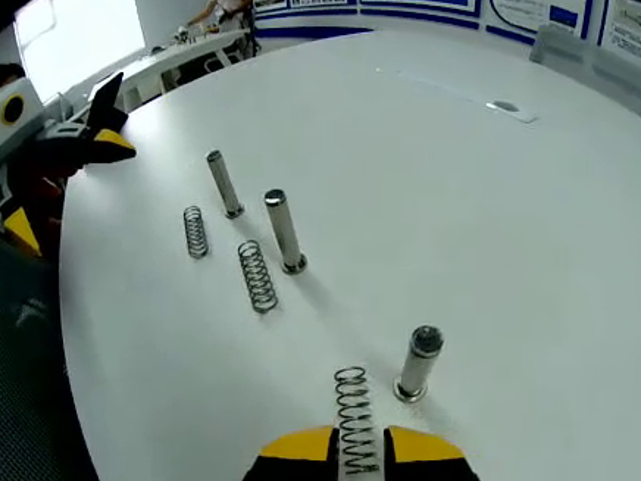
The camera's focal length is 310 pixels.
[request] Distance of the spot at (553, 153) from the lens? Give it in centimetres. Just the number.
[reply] 28
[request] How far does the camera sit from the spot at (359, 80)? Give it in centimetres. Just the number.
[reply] 47
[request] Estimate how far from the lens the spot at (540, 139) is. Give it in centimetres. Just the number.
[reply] 30
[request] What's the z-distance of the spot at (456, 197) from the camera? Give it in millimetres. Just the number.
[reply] 232
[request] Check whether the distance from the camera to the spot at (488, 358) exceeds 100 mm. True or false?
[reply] True.
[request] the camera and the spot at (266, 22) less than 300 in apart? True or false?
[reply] True.
